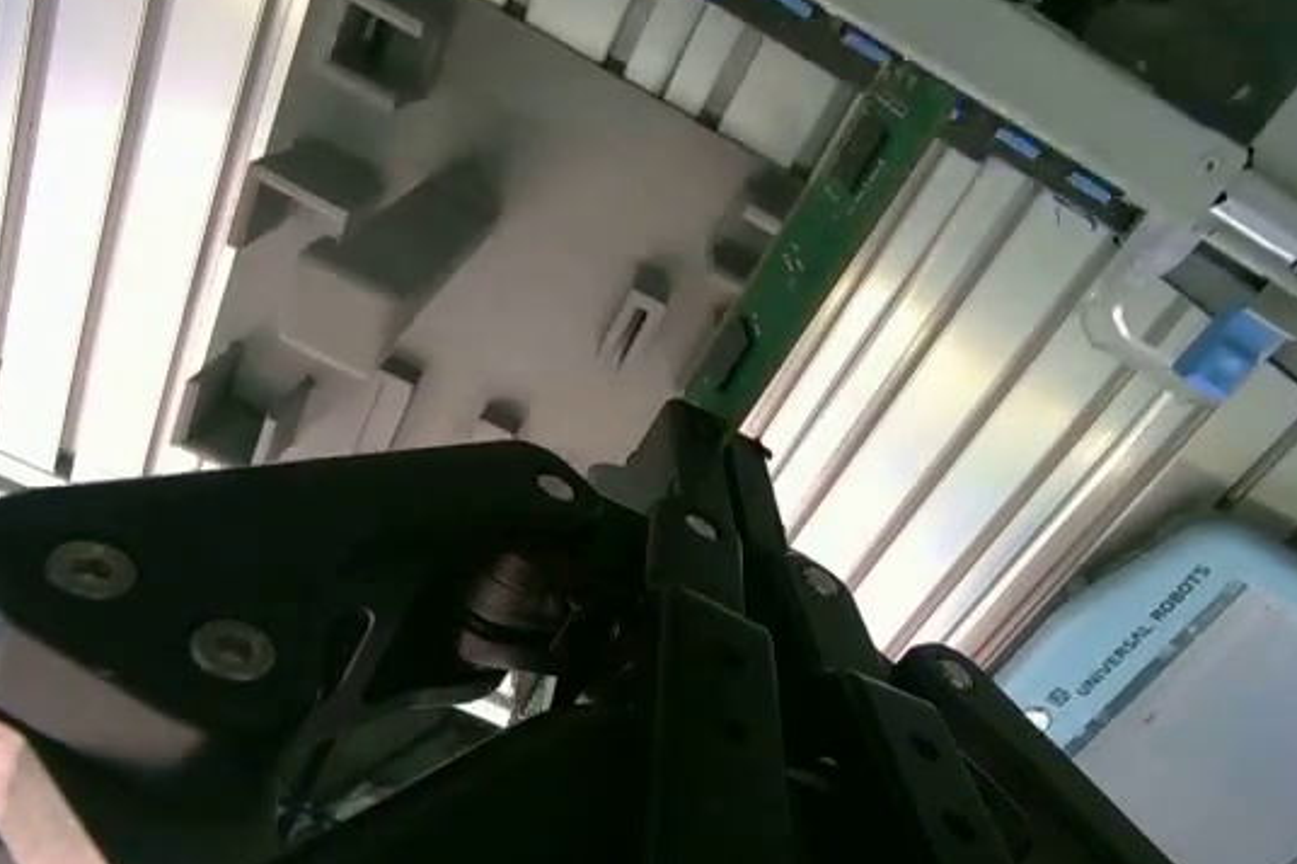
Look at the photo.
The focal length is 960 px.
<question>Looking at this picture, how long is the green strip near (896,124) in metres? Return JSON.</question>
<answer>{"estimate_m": 0.067}</answer>
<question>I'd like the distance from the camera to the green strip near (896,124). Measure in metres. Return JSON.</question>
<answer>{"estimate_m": 0.161}</answer>
